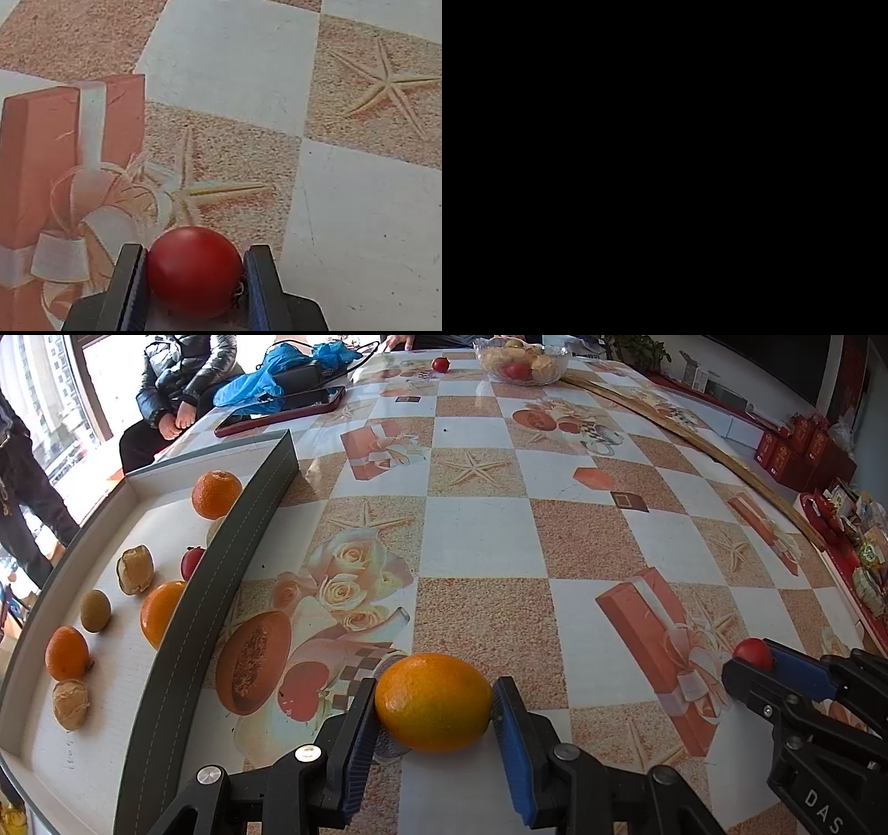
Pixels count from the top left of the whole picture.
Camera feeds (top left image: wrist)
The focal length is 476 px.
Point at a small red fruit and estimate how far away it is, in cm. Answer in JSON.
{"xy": [195, 272], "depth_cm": 11.0}
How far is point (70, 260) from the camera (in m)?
0.128
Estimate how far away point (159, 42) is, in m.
0.178
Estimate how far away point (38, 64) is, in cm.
17.1
